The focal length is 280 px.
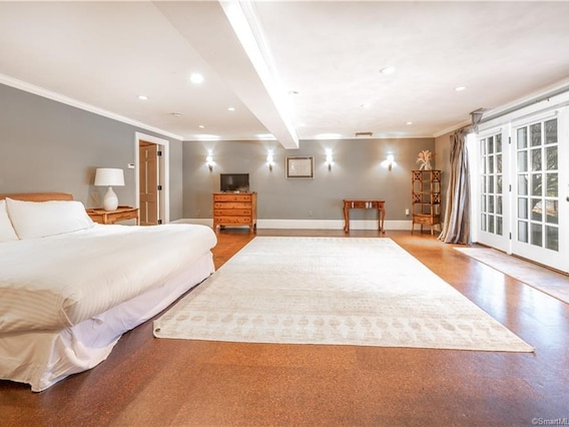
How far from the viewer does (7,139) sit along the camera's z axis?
10.9 feet

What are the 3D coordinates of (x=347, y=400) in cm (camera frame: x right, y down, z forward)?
(31, 91, 133)

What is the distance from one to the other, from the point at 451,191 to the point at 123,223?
627 cm

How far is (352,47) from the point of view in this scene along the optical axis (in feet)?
8.11

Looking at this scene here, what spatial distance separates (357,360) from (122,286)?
4.86 feet

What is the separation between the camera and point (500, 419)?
1.19 m

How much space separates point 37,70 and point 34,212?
157 cm

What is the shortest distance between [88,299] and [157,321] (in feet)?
2.55

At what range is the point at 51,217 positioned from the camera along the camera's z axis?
296 cm

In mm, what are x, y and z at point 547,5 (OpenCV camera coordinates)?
(1833, -1447, 1836)

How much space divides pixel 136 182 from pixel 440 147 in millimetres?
6633

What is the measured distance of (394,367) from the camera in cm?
156

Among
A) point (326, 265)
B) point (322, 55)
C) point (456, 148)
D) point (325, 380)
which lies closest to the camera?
point (325, 380)

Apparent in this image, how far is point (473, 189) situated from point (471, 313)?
3559mm

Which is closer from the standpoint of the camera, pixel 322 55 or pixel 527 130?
pixel 322 55

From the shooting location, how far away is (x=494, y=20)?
2015 mm

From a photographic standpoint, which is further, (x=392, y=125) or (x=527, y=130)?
(x=392, y=125)

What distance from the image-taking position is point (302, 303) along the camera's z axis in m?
2.45

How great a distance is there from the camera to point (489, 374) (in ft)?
4.86

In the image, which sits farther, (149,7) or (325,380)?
(149,7)

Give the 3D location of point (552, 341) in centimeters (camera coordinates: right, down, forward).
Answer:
(180, 85, 177)

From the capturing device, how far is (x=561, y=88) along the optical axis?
3086 mm

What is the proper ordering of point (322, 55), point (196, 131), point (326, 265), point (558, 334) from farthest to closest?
1. point (196, 131)
2. point (326, 265)
3. point (322, 55)
4. point (558, 334)
